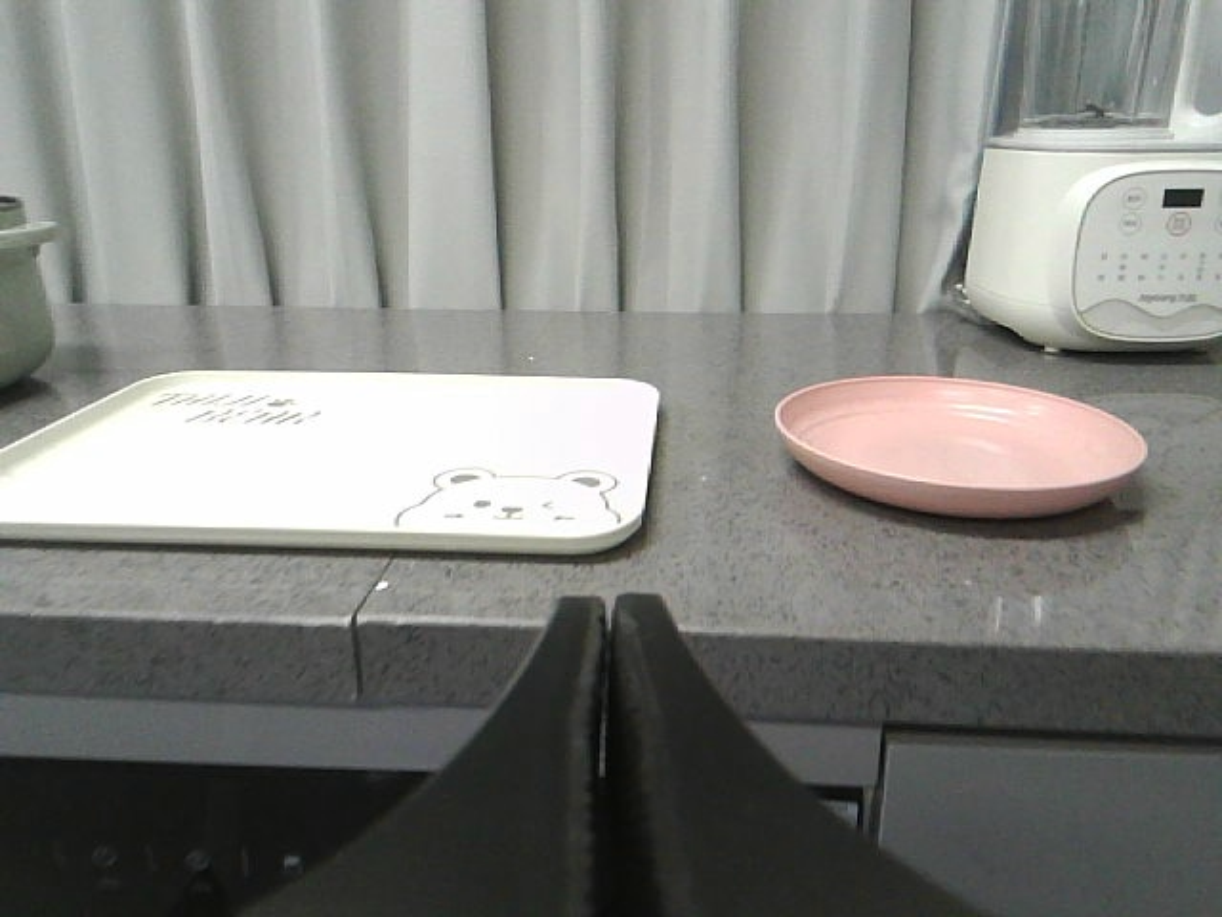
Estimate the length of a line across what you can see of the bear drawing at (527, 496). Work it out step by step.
Real size ≈ 9.5 cm
Endpoints: (426, 496), (604, 496)
Size in pixels = 604 - 426 = 178 px
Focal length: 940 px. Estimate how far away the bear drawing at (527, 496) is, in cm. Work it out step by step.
Distance = focal length · real size / size in pixels = 940 · 9.5 / 178 = 50.2 cm
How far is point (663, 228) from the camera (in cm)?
98.5
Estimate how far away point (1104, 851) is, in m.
0.415
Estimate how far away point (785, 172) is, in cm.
95.5
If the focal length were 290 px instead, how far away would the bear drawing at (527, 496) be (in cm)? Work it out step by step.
Distance = focal length · real size / size in pixels = 290 · 9.5 / 178 = 15.5 cm
